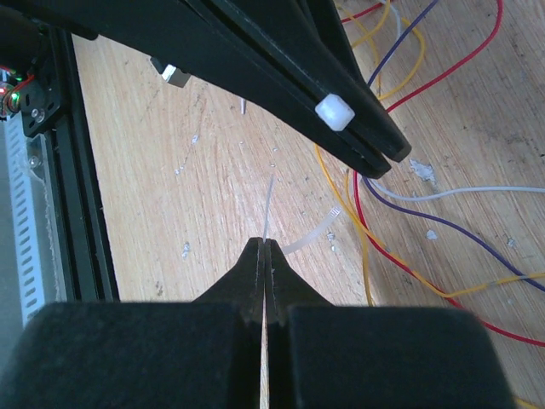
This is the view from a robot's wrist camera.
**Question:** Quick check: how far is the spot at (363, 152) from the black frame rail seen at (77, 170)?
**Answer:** Around 32.2 cm, point to point.

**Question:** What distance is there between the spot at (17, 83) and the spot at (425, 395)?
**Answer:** approx 48.7 cm

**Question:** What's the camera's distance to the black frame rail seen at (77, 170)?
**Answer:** Approximately 32.7 cm.

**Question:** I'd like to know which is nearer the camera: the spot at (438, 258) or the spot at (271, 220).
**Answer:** That would be the spot at (438, 258).

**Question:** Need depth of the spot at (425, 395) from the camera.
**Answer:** 2.8 cm or so.

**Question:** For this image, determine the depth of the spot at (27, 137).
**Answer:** 36.6 cm.

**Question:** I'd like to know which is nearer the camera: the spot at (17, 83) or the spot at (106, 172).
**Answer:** The spot at (106, 172), by the look of it.

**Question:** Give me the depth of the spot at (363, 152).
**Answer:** Its depth is about 9.2 cm.

